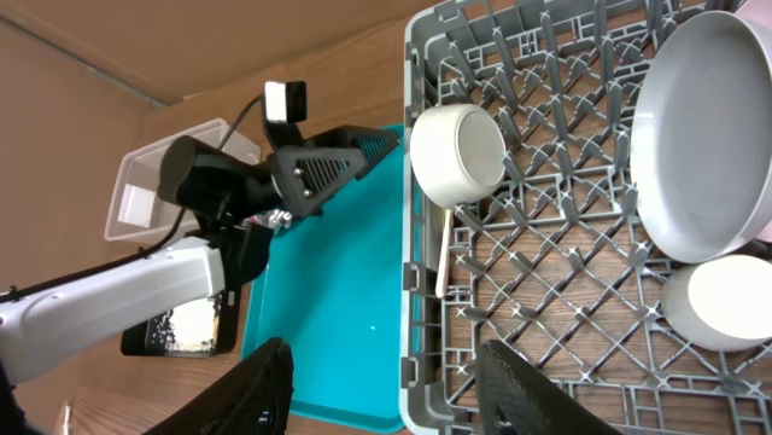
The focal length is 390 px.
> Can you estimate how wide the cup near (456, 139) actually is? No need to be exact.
roughly 4 in
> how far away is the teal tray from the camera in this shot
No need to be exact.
roughly 23 in
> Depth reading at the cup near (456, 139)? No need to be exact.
roughly 15 in
